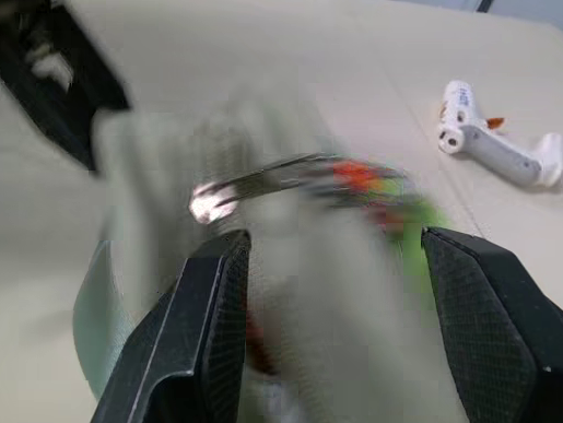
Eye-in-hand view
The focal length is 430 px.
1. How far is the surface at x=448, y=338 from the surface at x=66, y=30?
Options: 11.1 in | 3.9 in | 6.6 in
6.6 in
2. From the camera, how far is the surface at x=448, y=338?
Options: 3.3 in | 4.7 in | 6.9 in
3.3 in
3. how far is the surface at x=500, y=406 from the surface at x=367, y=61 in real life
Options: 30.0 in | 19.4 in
19.4 in
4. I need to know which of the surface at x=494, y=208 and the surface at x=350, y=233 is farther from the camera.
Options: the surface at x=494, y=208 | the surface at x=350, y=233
the surface at x=494, y=208
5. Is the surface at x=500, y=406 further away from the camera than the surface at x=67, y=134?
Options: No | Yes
No
